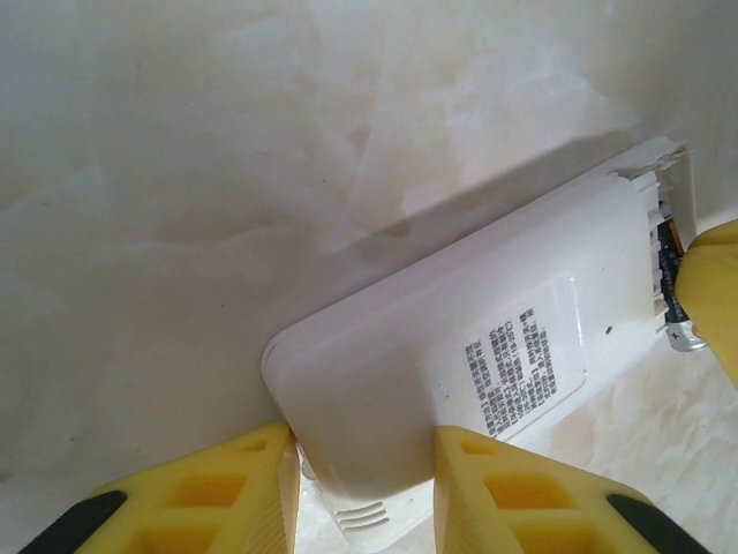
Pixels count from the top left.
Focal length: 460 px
Q: Please report the distance between the lens and the remote control near column 484, row 335.
A: 9.2cm
Q: Please report the distance between the lens and point column 32, row 298.
A: 7.3cm
Q: Please report the distance between the lens and point column 233, row 471.
A: 7.1cm
Q: Please report the distance between the lens and point column 695, row 448.
A: 17.5cm
Q: Please report the distance between the lens and point column 249, row 107.
A: 8.1cm
Q: Please report the distance between the lens and point column 75, row 472.
A: 8.1cm
